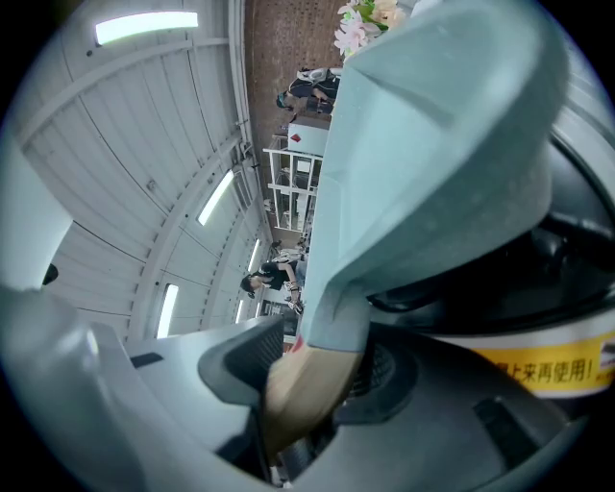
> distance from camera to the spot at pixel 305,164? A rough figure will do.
9 ft
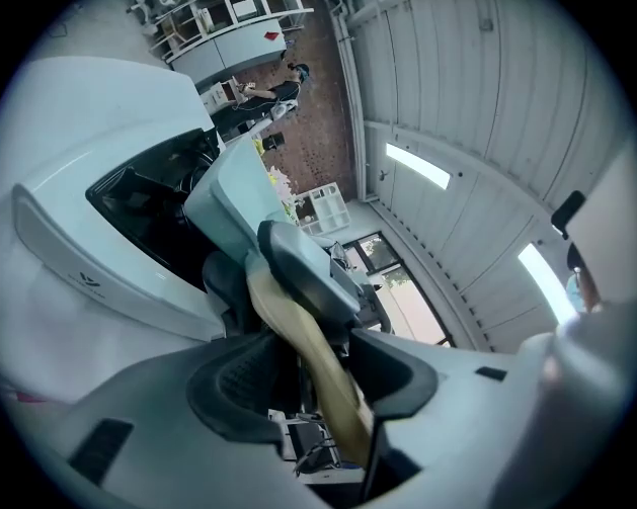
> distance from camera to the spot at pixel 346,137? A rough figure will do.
9 ft
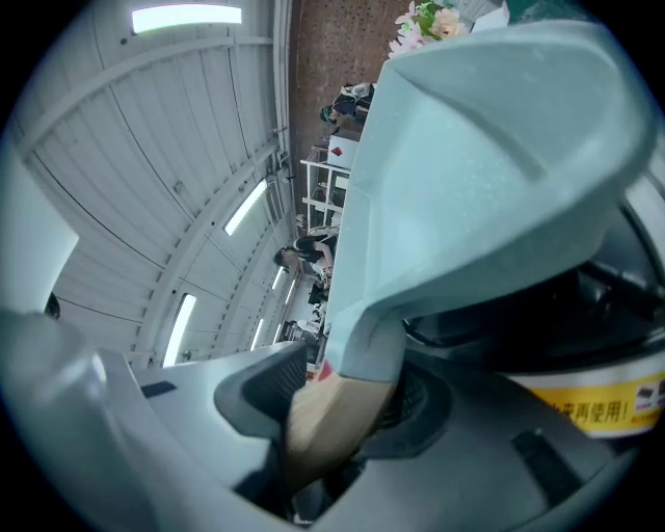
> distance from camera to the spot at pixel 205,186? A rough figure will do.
6 ft
